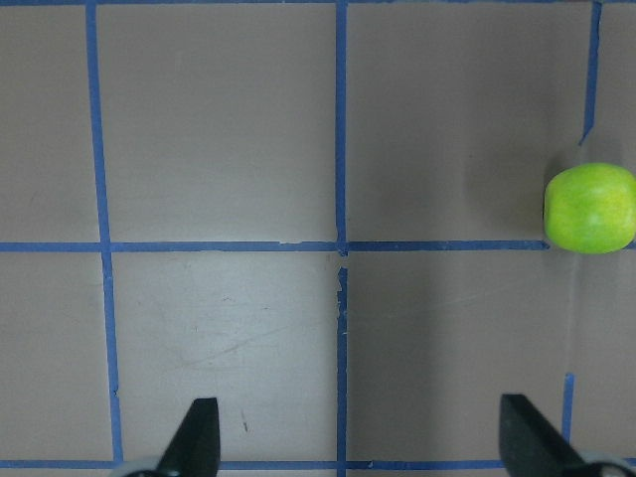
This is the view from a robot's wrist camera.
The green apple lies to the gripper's right.
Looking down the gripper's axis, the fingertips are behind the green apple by 24.6 centimeters.
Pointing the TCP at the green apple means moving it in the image up.
